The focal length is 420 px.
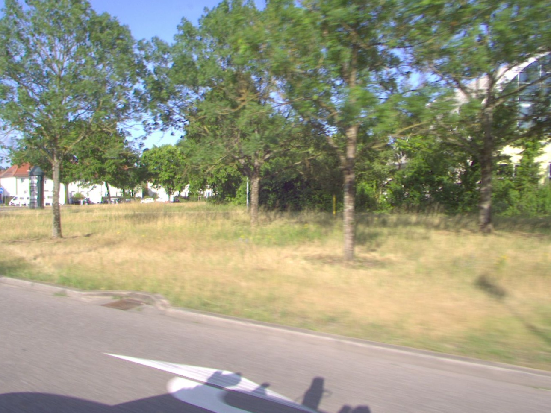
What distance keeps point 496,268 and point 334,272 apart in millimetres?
3244

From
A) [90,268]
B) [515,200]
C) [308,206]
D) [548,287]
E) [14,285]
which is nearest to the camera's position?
[548,287]

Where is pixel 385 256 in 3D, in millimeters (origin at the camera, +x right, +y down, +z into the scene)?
(2962, 1293, 11382)

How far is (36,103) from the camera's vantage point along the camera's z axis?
50.9 feet

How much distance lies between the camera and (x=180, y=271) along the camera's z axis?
847cm

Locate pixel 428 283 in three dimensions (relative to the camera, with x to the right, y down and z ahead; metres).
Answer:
(2.84, 1.37, 7.82)

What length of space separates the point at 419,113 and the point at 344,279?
346 centimetres

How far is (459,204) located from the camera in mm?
26833

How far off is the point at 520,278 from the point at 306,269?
4.16 m

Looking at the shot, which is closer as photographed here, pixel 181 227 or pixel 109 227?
pixel 181 227

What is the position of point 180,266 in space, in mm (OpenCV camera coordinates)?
(-2064, 1257, 9094)

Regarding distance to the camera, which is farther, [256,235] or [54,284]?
[256,235]

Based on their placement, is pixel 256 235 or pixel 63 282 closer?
pixel 63 282

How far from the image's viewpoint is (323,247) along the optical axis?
503 inches

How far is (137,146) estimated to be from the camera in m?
17.9

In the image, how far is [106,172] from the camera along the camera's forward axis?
174ft

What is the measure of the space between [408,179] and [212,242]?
18947 millimetres

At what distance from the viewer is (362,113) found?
733 centimetres

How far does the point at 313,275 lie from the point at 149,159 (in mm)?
57554

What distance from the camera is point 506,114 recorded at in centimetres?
1676

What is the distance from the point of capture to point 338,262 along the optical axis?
1065cm

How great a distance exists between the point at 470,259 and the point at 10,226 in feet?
71.9

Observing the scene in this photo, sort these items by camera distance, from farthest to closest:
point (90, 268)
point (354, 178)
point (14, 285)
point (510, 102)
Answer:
point (510, 102), point (354, 178), point (90, 268), point (14, 285)
